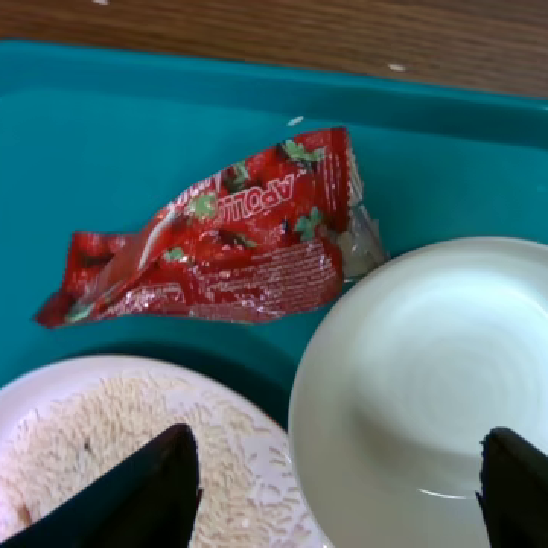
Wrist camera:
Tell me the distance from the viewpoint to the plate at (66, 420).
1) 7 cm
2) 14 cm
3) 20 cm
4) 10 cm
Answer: 3)
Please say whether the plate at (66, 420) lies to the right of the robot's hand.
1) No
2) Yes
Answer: 1)
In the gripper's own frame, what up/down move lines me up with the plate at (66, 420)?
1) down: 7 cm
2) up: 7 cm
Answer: 1)
